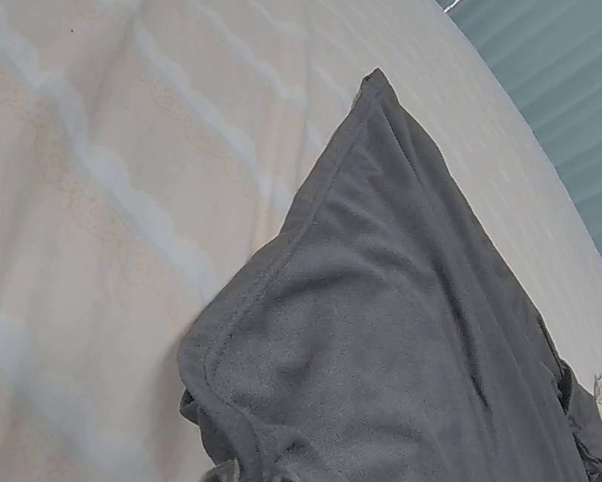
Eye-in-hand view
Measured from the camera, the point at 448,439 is 8 inches away.
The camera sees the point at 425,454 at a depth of 8 inches.
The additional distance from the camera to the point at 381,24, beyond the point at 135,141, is 14 inches.
